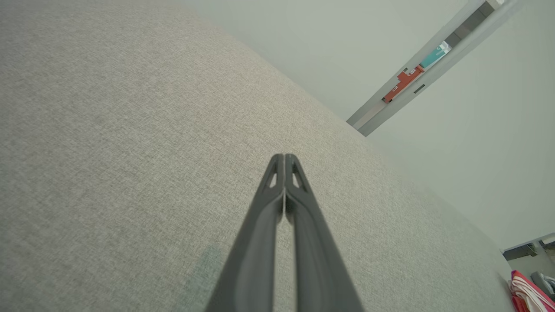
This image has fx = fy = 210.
Compute the depth of pixel x=184, y=286 in camera coordinates.

5.3 in.

Which is the far one, pixel x=191, y=105 or pixel x=162, y=231?

Pixel x=191, y=105.

Pixel x=234, y=148 — depth?

8.6 in.

Let me know how far beyond pixel x=78, y=89 pixel x=439, y=291 sits along the viewing direction.

3.2 in.

Between pixel x=191, y=105 and pixel x=234, y=148, what's the distance?

2.6 in.

Camera distance of pixel x=155, y=162?

6.6 in.

